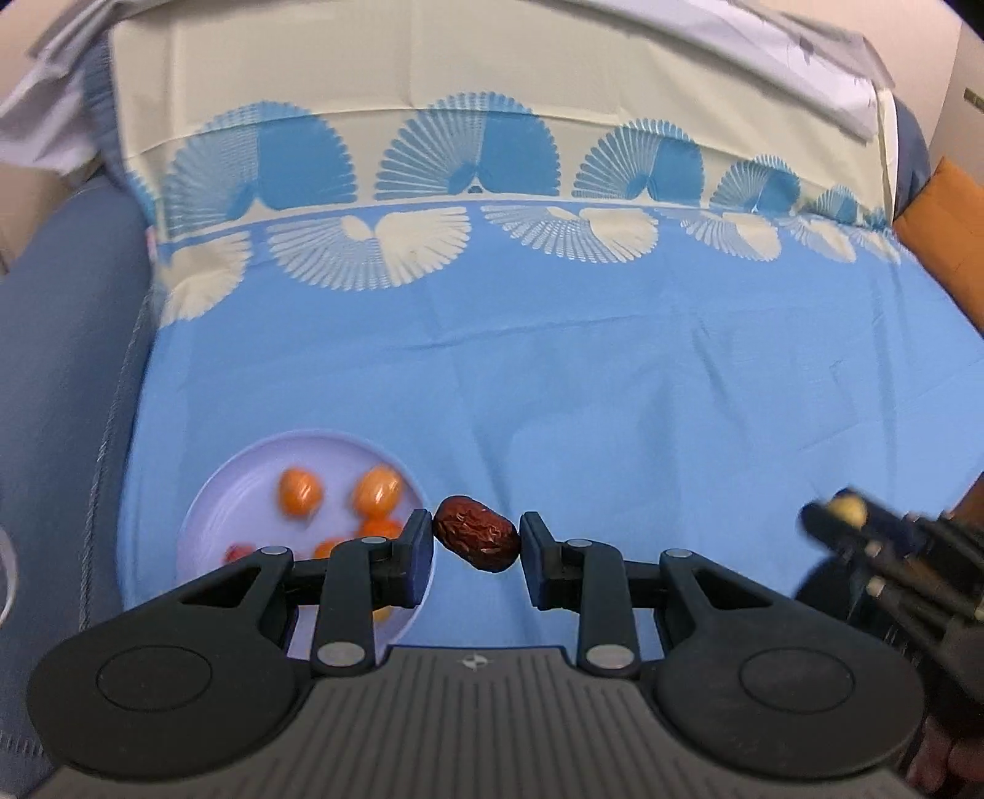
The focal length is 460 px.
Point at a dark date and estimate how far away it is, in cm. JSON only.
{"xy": [473, 531], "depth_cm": 13.4}
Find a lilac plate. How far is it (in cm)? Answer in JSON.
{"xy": [234, 509], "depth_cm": 32.5}
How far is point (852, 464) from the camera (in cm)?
39.8
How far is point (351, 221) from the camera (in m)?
0.572
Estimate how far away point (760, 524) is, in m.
0.355
